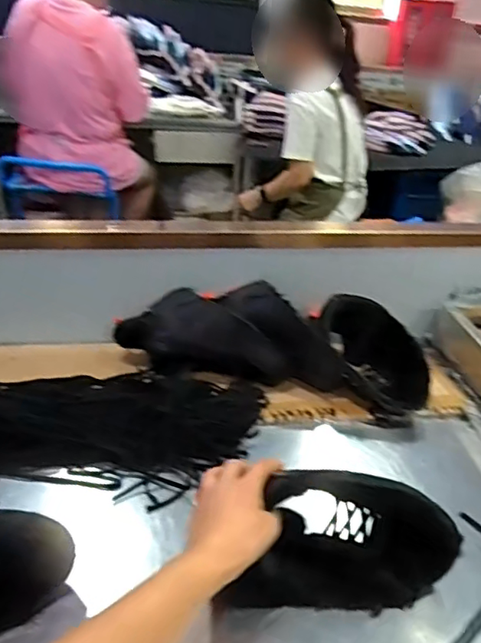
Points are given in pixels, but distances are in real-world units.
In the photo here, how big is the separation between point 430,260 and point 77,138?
4.460 ft

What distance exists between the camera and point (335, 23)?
1.877 meters

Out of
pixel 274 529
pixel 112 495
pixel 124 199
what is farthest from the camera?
pixel 124 199

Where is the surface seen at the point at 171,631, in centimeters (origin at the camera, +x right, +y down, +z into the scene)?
(-4.8, 21.1, 37.7)

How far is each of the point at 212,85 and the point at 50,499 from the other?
215.2 cm

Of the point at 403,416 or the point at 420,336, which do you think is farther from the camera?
the point at 420,336

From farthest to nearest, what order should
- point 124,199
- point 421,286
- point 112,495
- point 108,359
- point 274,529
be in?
point 124,199
point 421,286
point 108,359
point 112,495
point 274,529

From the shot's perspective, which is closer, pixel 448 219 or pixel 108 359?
pixel 108 359

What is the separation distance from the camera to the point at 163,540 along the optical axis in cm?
58.5

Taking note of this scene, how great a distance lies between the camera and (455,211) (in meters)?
2.062

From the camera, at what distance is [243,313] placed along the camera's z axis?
0.785 metres

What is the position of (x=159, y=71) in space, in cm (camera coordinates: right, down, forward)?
(-30.5, -95.3, 243.7)

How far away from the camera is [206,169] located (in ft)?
8.073

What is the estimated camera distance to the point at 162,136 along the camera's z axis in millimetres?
2220

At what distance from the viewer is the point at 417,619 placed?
497 mm

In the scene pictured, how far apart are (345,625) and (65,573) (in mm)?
260

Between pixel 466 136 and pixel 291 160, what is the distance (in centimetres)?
106.7

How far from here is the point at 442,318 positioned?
2.986 ft

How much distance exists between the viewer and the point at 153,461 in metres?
0.649

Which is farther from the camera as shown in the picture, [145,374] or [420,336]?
[420,336]

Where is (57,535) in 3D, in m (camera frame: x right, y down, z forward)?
(-0.160, 0.187, 0.501)

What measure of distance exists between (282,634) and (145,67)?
7.646 feet

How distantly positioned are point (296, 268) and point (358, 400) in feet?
1.084
